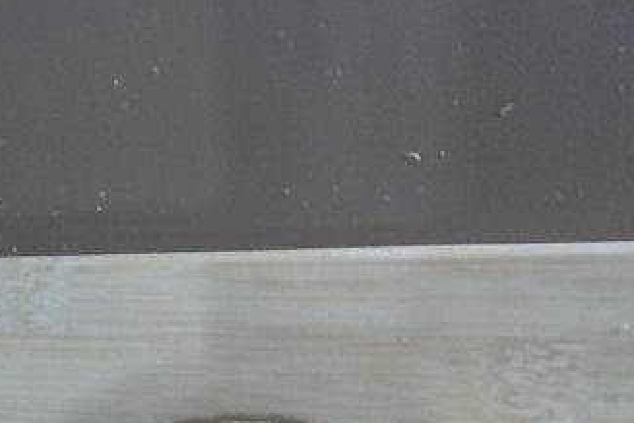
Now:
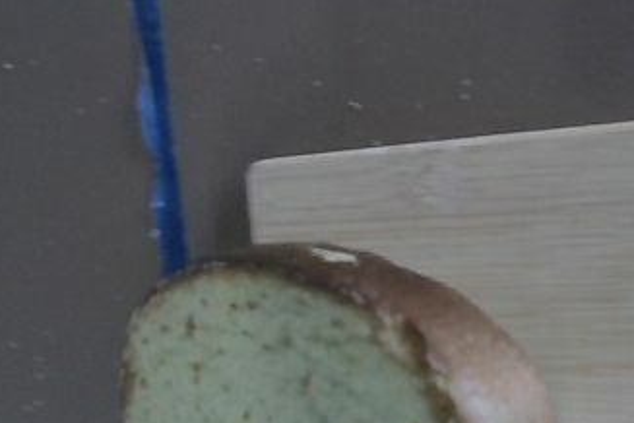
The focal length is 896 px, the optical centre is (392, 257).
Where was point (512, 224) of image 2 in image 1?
[118, 348]
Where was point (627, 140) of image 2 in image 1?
[224, 272]
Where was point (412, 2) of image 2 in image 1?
[50, 109]
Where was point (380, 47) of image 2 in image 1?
[20, 151]
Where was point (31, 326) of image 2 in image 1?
out of view
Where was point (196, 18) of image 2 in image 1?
out of view
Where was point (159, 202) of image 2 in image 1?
out of view
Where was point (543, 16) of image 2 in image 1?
[172, 135]
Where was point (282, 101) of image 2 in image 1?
out of view
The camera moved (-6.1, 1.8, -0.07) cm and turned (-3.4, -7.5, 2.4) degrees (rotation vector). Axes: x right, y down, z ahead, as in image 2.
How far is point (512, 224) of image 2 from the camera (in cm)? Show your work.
In image 1: (118, 348)
Lens distortion: small
Corrected for the turn = (118, 348) rotated by (3.4, 7.5, -2.4) degrees = (246, 301)
Shift in x = 246 - 512 = -266 px
Pixels from centre = 246 - 392 = -146 px
Depth = (focal length · move right - pixels from centre · move ahead) / shift = (896 · (-6.1) - (-146) · (-0.07)) / (-266) = (-5465.6 - 10.22) / (-266) = -5475.82 / (-266) = 20.6 cm
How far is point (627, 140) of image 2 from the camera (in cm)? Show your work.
In image 1: (224, 272)
Lens distortion: small
Corrected for the turn = (224, 272) rotated by (3.4, 7.5, -2.4) degrees = (343, 223)
Shift in x = 343 - 627 = -284 px
Pixels from centre = 343 - 392 = -49 px
Depth = (focal length · move right - pixels from centre · move ahead) / shift = (896 · (-6.1) - (-49) · (-0.07)) / (-284) = (-5465.6 - 3.43) / (-284) = -5469.03 / (-284) = 19.3 cm
